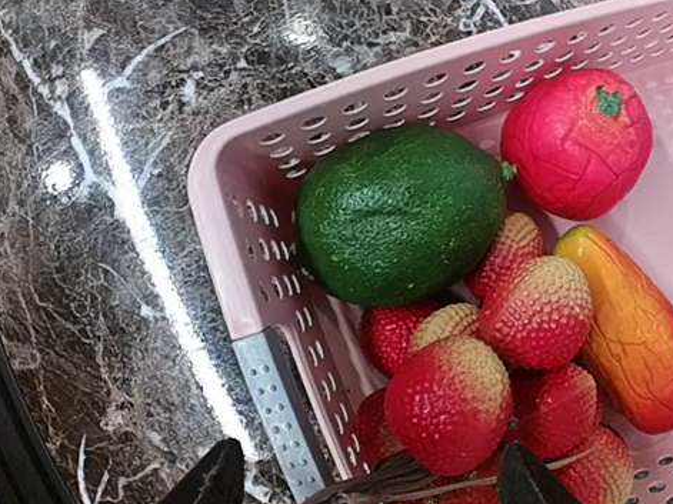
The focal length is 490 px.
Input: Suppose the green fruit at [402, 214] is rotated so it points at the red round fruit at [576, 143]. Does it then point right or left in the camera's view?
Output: right
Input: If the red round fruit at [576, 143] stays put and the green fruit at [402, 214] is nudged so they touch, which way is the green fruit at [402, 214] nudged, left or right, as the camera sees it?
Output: right
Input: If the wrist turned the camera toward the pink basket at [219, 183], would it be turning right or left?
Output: left
